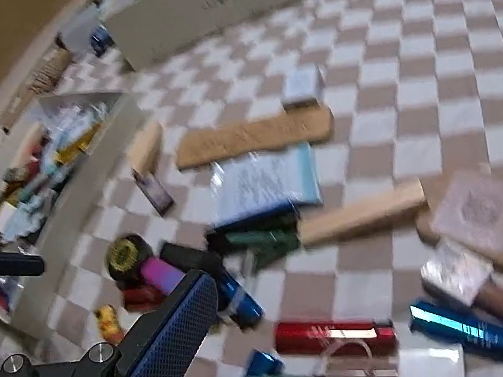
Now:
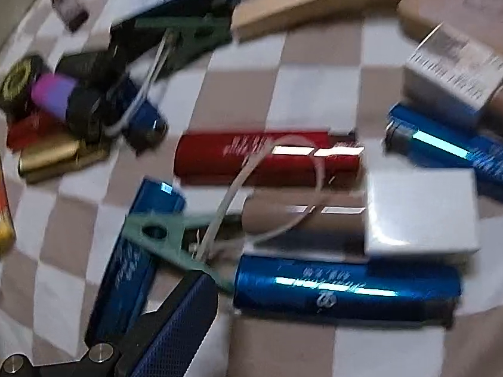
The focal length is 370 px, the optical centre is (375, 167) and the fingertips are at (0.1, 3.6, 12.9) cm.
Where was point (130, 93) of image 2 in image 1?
[231, 287]
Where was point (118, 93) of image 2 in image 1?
[222, 287]
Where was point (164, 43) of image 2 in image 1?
[252, 254]
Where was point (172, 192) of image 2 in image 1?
[274, 359]
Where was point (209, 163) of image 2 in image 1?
[298, 343]
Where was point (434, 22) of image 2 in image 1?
[441, 237]
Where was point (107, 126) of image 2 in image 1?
[218, 311]
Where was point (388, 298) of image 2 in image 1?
out of view
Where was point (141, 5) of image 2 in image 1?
[224, 214]
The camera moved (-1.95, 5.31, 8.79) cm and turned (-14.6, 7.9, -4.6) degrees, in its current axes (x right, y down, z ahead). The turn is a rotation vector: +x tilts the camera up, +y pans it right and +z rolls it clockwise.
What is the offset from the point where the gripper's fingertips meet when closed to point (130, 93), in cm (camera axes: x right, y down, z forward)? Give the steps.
In image 1: (231, 287)
Lens distortion: too large to triangulate
Estimated depth ≈ 15.7 cm
Right of the camera ≈ -12.6 cm
Down from the camera ≈ -3.8 cm
Offset = (right, down, depth) − fingertips = (-12.6, -3.8, 15.7) − (0.1, 3.6, 12.9) = (-12.7, -7.4, 2.8) cm
Between the fingers? no
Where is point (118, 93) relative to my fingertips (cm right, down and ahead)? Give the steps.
In image 1: (222, 287)
Lens distortion: too large to triangulate
Estimated depth ≈ 15.5 cm
Right of the camera ≈ -13.4 cm
Down from the camera ≈ -3.8 cm
Offset = (right, down, depth) − fingertips = (-13.4, -3.8, 15.5) − (0.1, 3.6, 12.9) = (-13.5, -7.4, 2.6) cm
Between the fingers? no
